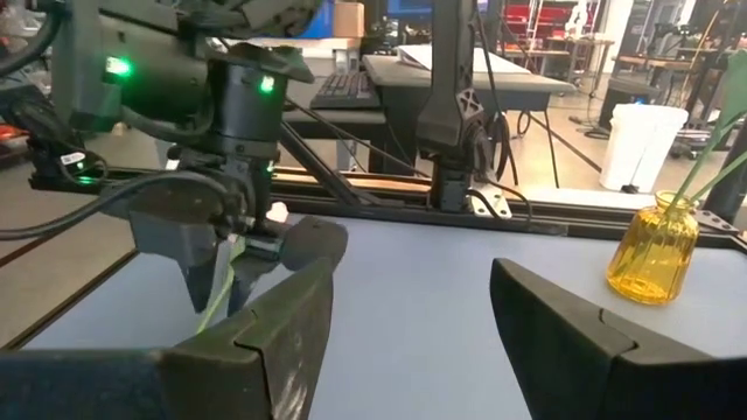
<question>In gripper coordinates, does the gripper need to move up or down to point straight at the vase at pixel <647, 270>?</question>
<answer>Down</answer>
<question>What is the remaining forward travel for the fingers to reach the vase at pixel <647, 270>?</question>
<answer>Approx. 24.0 cm</answer>
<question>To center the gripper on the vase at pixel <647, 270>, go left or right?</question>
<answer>Right</answer>
